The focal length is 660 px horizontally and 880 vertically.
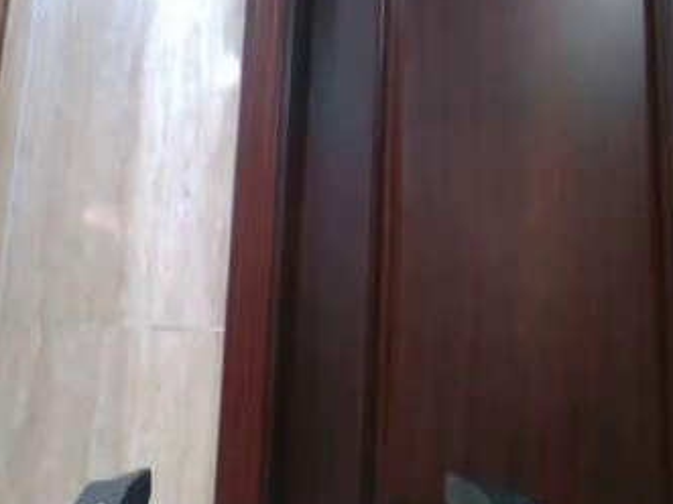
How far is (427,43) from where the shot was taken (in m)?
1.089

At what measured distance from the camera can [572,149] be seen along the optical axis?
3.353ft

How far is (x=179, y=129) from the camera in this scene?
3.353ft

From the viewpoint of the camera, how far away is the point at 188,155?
101.2 centimetres

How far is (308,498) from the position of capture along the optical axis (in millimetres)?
983

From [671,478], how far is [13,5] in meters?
1.141

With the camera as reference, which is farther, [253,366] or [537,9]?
[537,9]

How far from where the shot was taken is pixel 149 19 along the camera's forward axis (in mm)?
1064

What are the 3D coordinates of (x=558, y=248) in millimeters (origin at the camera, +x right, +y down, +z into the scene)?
(317, -3, 998)

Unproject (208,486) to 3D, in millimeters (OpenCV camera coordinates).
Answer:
(-183, 248, 911)

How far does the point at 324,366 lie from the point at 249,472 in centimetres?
18.9

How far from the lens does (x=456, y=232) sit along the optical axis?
1.026 metres

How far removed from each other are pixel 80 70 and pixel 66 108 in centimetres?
5.4

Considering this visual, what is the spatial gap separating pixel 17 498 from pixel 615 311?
2.947 ft

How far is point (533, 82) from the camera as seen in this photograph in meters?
1.051

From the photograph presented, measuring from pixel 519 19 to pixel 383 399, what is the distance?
0.494m

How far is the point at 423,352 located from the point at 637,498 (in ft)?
1.031

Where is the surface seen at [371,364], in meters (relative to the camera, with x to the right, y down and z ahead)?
(0.049, 0.128, 1.009)

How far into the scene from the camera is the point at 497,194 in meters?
1.029

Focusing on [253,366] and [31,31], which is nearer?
[253,366]

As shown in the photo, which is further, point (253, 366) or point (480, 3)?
point (480, 3)
